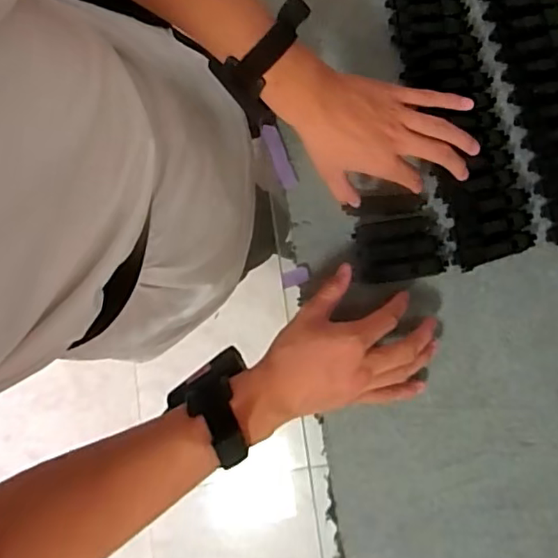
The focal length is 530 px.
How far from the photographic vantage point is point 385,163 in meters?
0.435

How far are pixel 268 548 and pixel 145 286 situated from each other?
1.277 metres

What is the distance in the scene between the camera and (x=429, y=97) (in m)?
0.430

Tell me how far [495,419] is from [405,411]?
0.279 feet

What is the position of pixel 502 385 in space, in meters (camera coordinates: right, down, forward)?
(0.220, 0.094, 0.533)

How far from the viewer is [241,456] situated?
47.9 cm

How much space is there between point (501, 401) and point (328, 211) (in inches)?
9.64

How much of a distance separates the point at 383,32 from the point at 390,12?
24mm

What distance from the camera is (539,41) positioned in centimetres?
47.2

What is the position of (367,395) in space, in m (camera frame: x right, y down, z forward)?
(0.085, 0.095, 0.513)

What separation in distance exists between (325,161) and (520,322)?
0.255 metres

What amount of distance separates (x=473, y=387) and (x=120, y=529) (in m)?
0.318

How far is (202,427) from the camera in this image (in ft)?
1.501

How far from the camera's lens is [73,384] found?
5.276 feet

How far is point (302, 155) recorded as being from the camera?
0.541 meters

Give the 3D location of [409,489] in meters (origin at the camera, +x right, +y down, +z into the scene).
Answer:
(0.129, 0.185, 0.553)

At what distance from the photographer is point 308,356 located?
473mm

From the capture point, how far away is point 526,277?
0.519 metres

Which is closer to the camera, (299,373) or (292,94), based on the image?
(292,94)
